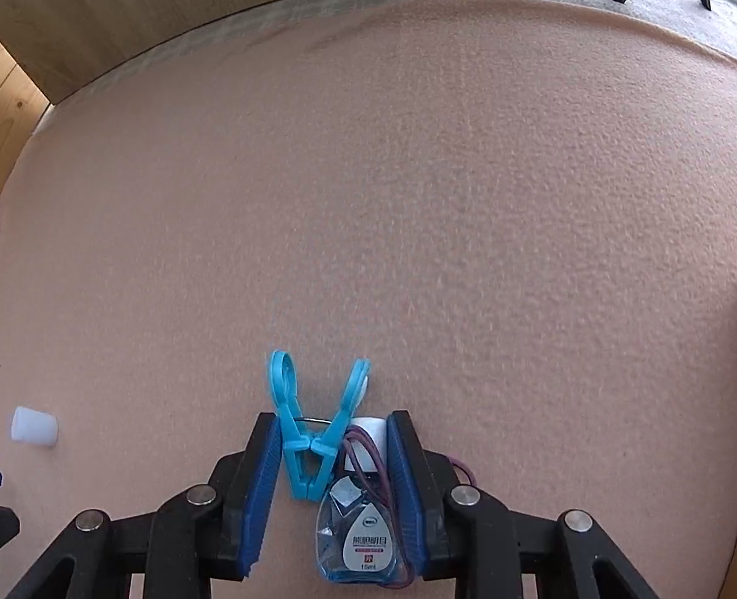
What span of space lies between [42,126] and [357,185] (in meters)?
0.45

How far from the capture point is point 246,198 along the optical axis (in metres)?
0.16

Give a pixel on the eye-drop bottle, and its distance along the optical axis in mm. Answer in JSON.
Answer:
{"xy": [362, 540], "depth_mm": 88}

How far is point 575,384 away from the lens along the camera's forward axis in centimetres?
10.6

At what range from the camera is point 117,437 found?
14.0cm

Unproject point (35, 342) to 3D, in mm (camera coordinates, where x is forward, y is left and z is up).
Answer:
(177, 216, -24)

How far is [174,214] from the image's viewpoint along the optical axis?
0.555 ft

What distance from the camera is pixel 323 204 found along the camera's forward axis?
0.15 meters

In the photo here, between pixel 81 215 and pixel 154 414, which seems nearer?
pixel 154 414

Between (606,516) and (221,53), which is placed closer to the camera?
(606,516)

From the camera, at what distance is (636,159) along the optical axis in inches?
4.79

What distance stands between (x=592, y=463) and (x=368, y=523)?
72 mm

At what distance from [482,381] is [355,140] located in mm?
109

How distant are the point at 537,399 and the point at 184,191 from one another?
7.13 inches

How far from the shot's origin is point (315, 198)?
0.489 feet

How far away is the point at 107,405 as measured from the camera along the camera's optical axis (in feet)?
0.48

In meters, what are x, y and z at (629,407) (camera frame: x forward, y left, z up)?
(0.099, -0.086, -0.033)

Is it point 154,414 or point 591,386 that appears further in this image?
point 154,414
